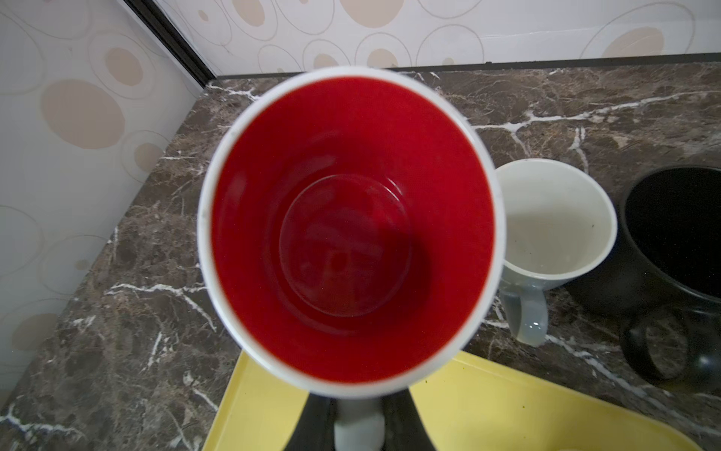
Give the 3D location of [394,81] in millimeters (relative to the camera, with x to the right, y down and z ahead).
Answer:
(10, -40, 77)

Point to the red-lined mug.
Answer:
(343, 234)

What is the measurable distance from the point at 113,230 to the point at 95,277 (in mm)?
118

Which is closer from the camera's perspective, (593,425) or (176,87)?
(593,425)

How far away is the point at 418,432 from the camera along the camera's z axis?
59mm

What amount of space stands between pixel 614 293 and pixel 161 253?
53.7 cm

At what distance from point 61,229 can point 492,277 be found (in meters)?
0.659

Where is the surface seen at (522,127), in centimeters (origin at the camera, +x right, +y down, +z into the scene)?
(19.8, -10.9, 30.6)

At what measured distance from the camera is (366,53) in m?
0.439

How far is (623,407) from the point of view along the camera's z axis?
0.192 m

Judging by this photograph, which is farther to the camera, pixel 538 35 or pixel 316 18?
pixel 316 18

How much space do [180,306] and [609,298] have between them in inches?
18.16

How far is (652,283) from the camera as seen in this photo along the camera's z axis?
5.81 inches

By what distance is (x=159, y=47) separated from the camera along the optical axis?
0.522m

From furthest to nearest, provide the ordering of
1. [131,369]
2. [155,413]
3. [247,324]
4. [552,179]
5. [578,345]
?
1. [131,369]
2. [155,413]
3. [578,345]
4. [552,179]
5. [247,324]

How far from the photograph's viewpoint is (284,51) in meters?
0.487

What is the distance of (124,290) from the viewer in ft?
1.264

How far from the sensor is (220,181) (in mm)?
69
